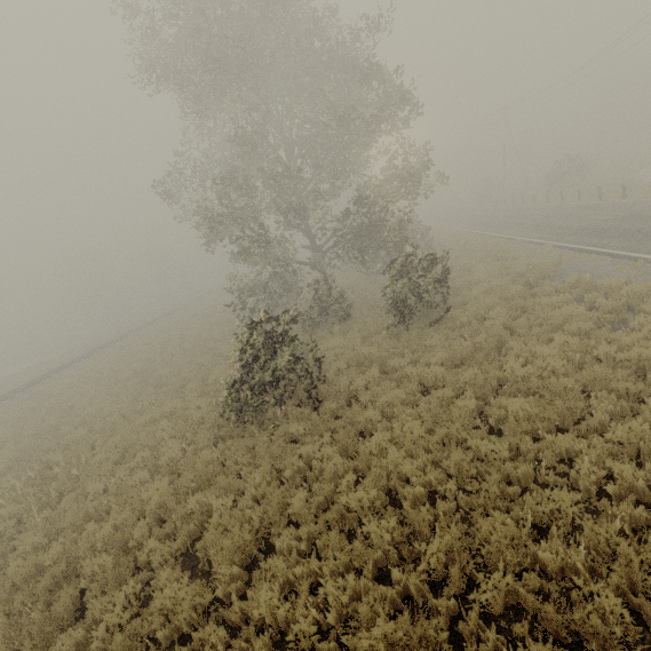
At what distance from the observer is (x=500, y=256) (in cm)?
2045

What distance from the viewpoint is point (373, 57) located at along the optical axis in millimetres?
18664

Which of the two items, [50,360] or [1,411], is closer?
[1,411]

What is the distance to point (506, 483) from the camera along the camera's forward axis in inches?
252

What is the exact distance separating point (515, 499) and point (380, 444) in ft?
8.94

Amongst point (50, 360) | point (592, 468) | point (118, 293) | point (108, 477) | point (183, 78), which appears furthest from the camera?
point (118, 293)

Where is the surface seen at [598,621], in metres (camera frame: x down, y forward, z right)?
(2.98, 3.74, 2.75)

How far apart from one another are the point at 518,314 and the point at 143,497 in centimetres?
1239

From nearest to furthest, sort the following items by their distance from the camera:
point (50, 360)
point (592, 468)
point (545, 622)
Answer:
point (545, 622)
point (592, 468)
point (50, 360)

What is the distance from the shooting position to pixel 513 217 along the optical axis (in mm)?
31222

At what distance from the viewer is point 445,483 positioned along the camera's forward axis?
6.69m

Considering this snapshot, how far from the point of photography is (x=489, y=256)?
21917mm

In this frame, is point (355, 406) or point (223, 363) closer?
point (355, 406)

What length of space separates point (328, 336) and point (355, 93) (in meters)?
13.0

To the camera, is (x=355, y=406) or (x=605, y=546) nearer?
(x=605, y=546)

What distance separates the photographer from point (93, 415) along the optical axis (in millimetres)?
16505

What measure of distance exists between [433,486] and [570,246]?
1627cm

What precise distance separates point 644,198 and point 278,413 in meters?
26.6

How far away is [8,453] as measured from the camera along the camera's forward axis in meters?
14.8

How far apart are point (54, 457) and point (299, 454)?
982 centimetres

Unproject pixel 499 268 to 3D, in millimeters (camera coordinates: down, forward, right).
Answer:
(-2818, 18038, 8556)
